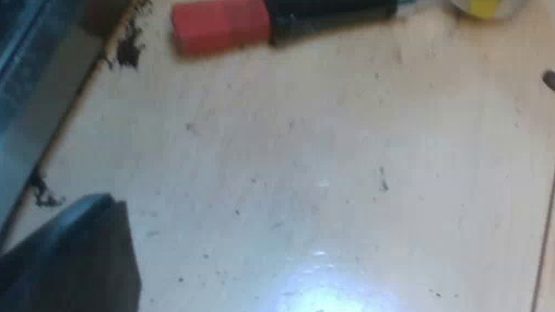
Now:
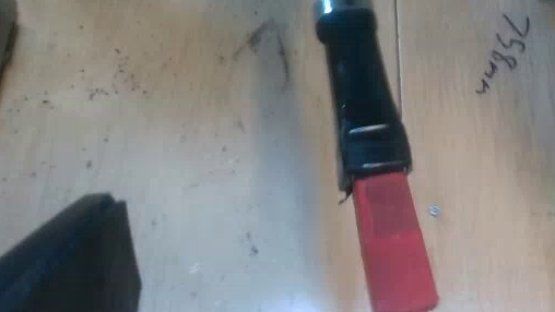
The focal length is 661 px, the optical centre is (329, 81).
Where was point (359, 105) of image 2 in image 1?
moved
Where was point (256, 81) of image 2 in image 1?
[425, 17]
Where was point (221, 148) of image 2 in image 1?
[374, 74]
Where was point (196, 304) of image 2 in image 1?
[315, 219]
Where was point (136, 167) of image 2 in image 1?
[286, 64]
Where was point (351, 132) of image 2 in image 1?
moved
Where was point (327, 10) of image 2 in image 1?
moved
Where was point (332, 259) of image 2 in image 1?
[463, 221]
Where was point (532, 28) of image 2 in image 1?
out of view
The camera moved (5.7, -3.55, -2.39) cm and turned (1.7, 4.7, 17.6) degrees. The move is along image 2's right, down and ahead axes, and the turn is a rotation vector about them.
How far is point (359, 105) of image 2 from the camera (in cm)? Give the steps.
Same point in image 1: it moved, so can't triangulate
Depth by eye ≈ 24.4 cm
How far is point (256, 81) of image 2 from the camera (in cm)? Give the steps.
Same point in image 1: (425, 17)
Lens distortion: small
Corrected for the turn = (425, 17) rotated by (-1.7, -4.7, -17.6) degrees = (350, 19)
Shift in x = 350 - 256 = 94 px
Pixels from centre = 350 - 329 = 21 px
Depth = (focal length * move right - pixels from centre * move ahead) / shift = (661 * 5.7 - 21 * (-2.39)) / 94 = (3767.7 - (-50.19)) / 94 = 3817.89 / 94 = 40.6 cm
